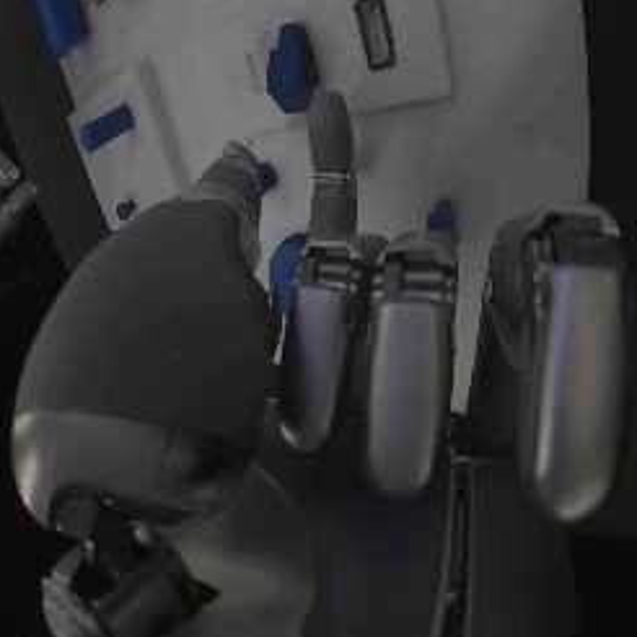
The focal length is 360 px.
<question>0.13 metres: is the spot at (104, 164) farther than that from the camera? Return a boolean.</question>
<answer>True</answer>
<question>Tell me the distance from the viewpoint to the spot at (493, 107).</question>
<answer>Roughly 0.12 metres from the viewpoint.</answer>
<question>Is the spot at (27, 14) at a shallower depth than the spot at (552, 154)? Return a boolean.</question>
<answer>False</answer>
<question>Please report the distance between the lens and the spot at (444, 94).</question>
<answer>The spot at (444, 94) sits about 0.12 metres away.</answer>
<question>Please tell me the depth of the spot at (413, 146) as seen from the camera.</question>
<answer>0.14 metres.</answer>
<question>Give the depth of the spot at (428, 50) relative to the camera.</question>
<answer>Depth: 0.11 metres.</answer>
